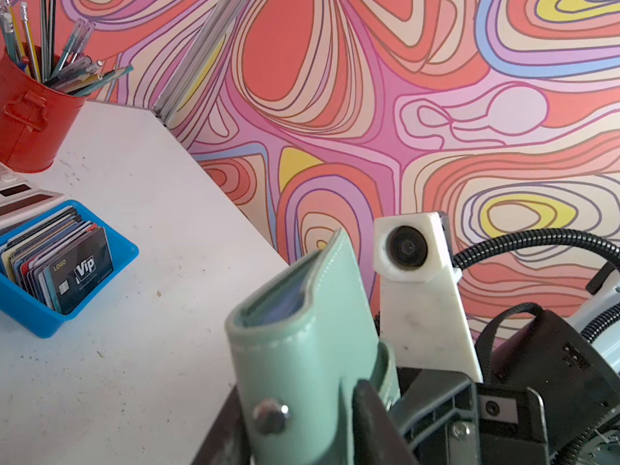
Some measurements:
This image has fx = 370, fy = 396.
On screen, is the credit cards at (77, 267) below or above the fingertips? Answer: above
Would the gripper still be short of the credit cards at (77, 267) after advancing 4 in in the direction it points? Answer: yes
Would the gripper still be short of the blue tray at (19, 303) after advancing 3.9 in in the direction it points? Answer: yes
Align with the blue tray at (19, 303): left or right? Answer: left
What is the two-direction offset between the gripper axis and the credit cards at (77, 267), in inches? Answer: left by 8.6 in; down by 5.5 in
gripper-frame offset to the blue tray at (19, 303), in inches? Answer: left by 9.5 in; down by 5.4 in; forward by 7.4 in
